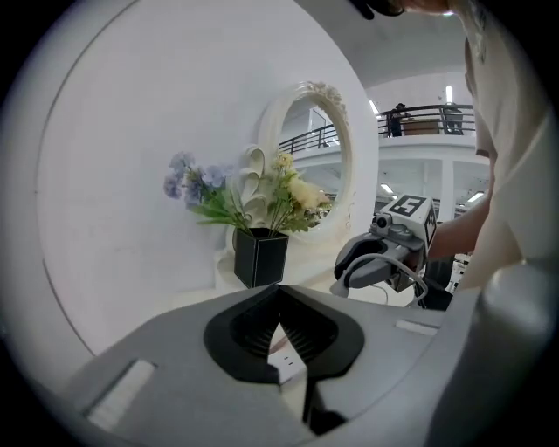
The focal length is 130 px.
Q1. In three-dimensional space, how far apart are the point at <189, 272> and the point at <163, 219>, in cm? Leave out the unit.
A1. 16.5

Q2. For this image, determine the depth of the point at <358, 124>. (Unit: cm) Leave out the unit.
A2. 67.9

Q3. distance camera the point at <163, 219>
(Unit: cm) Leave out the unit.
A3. 26.8

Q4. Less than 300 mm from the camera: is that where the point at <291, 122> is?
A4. nope

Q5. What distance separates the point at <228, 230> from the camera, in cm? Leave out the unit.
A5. 36.0

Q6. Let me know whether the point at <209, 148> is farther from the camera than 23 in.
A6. nope

